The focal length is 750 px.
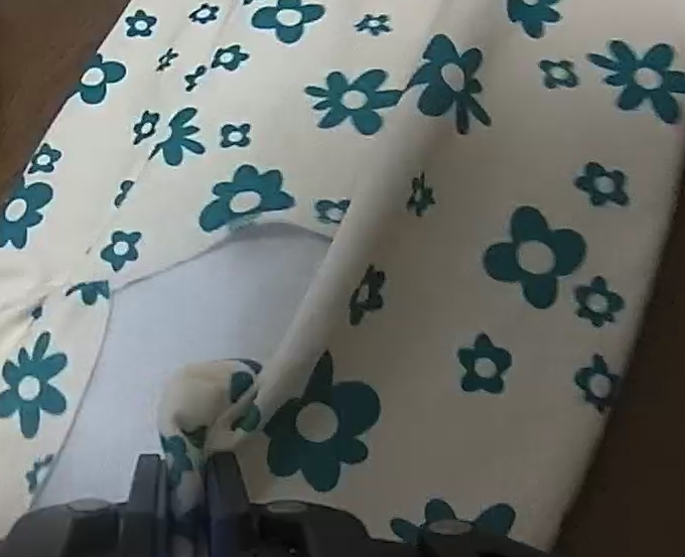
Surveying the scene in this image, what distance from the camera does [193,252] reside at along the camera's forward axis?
9.62 inches

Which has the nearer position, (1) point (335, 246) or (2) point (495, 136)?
(1) point (335, 246)

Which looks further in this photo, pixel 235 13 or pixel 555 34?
pixel 235 13

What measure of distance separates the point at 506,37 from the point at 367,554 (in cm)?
18.9

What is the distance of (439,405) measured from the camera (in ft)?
0.62

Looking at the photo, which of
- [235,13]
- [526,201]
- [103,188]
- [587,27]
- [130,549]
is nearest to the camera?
[130,549]

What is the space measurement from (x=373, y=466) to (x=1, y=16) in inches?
12.83

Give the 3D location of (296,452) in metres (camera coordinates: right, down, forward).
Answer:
(-0.011, 0.042, 0.180)

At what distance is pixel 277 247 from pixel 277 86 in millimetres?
69

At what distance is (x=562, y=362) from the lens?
0.19 metres

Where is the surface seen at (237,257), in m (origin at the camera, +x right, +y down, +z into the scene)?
(-0.034, -0.007, 0.239)

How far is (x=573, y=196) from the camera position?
211 mm

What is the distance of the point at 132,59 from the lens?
301 millimetres

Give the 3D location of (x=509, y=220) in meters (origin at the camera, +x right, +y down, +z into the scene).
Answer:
(0.048, -0.017, 0.211)

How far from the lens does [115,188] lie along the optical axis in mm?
266

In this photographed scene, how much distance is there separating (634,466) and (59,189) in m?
0.22

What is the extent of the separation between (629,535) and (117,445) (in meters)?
0.15

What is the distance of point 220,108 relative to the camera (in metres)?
0.27

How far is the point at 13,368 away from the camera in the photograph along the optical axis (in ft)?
0.77

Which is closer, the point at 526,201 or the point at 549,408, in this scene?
the point at 549,408

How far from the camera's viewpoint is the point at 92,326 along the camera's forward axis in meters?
0.24

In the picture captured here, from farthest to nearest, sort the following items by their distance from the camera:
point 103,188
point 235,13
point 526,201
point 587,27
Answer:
point 235,13 > point 103,188 > point 587,27 > point 526,201

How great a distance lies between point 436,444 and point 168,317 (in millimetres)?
99
